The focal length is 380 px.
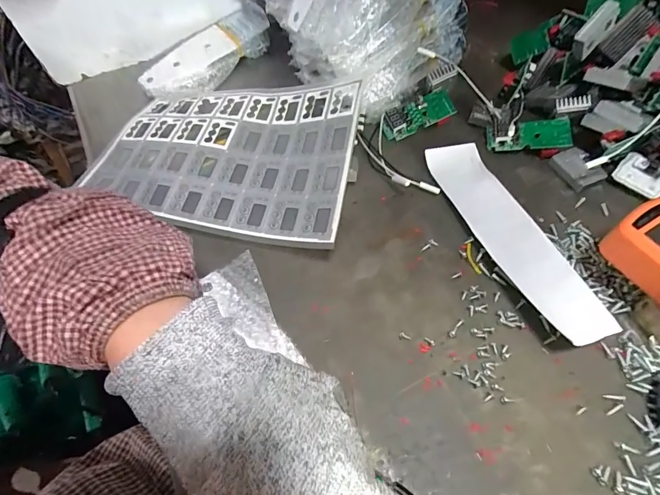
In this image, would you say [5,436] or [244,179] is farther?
[5,436]

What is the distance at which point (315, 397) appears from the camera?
18.8 centimetres

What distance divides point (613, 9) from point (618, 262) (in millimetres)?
251

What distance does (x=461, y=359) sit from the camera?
297 mm

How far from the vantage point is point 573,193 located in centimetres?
37.9

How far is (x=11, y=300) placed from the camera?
203 mm

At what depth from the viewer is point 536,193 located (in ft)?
1.252

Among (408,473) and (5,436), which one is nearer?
(408,473)

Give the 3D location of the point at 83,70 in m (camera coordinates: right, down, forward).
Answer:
(-0.314, -0.225, 0.490)

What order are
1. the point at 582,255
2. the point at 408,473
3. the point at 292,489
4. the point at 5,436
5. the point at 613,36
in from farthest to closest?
the point at 5,436
the point at 613,36
the point at 582,255
the point at 408,473
the point at 292,489

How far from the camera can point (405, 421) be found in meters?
0.274

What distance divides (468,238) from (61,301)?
1.014 feet

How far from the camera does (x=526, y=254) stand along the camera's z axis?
12.91 inches

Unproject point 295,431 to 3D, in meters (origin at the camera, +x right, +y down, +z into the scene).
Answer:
(-0.015, 0.083, 0.173)

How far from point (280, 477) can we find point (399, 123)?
357 mm

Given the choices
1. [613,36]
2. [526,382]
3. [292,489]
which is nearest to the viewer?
[292,489]

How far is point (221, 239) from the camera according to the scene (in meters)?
0.353

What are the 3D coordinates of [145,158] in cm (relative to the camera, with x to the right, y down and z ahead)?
(-18.6, -9.0, 38.9)

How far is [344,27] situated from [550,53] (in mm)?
243

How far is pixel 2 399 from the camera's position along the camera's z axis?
66.8 cm

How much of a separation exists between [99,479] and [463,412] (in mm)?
384

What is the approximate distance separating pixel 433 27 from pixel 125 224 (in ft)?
1.211

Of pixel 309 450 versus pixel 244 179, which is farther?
pixel 244 179
